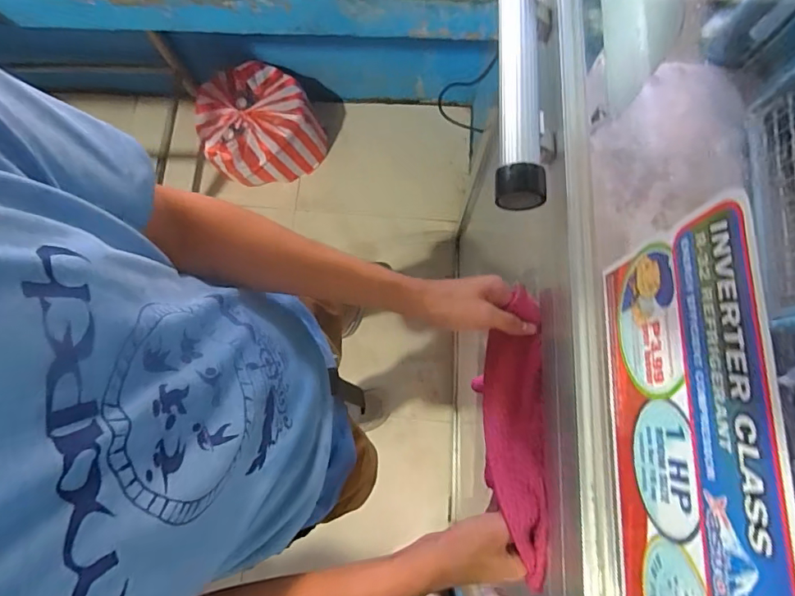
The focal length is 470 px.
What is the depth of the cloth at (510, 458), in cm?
45.2
